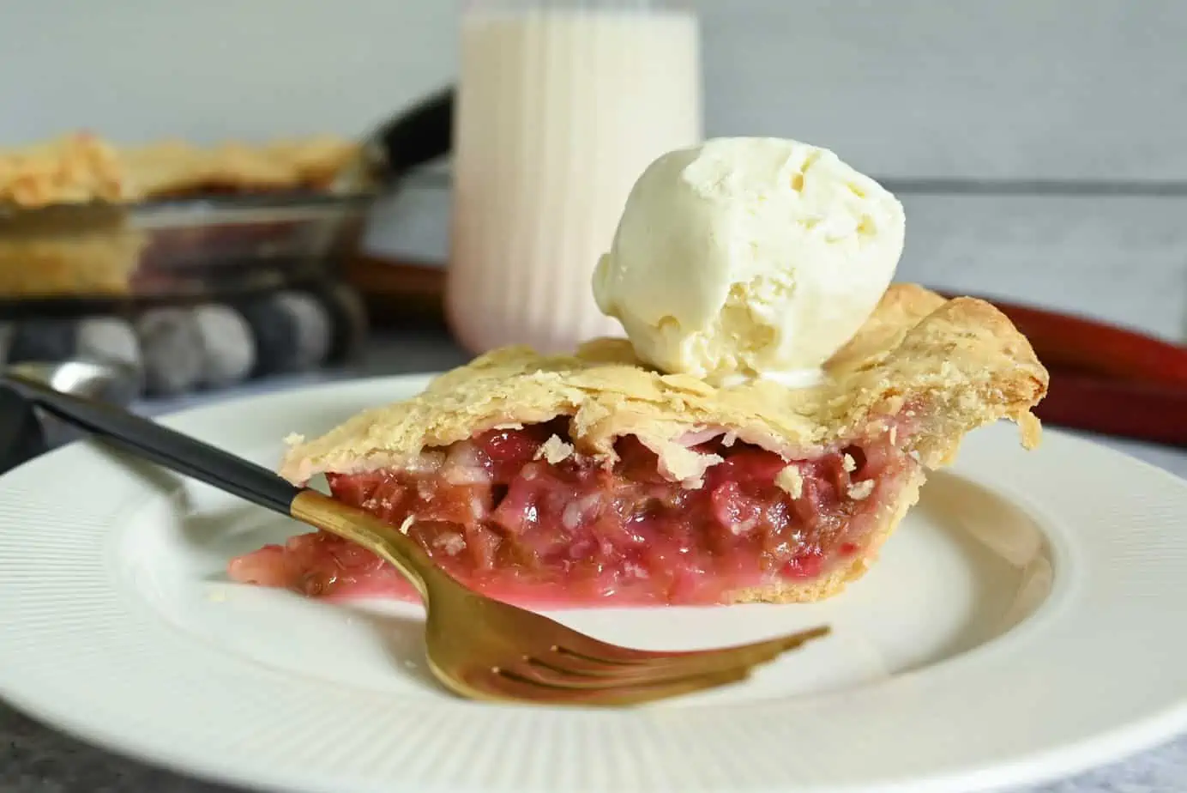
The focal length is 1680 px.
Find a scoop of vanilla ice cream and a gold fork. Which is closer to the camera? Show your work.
Scoop of vanilla ice cream: at (748, 259), depth ≈ 27.7 cm
Gold fork: at (454, 612), depth ≈ 24.7 cm
Depths: 24.7 < 27.7
Answer: gold fork
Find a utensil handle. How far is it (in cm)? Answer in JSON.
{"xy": [161, 444], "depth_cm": 28.4}
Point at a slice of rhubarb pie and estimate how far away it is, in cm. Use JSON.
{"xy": [664, 469], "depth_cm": 27.4}
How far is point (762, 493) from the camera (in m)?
0.283
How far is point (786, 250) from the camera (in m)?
0.278
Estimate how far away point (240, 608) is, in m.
0.263
